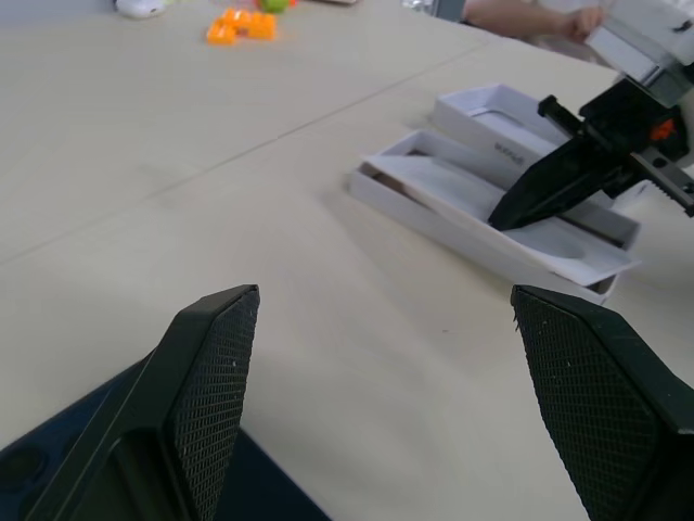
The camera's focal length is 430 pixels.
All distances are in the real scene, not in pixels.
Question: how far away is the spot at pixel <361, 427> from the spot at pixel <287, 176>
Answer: 18.5 cm

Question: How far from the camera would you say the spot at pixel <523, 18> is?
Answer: 94.5 cm

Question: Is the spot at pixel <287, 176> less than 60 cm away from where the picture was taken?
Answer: yes

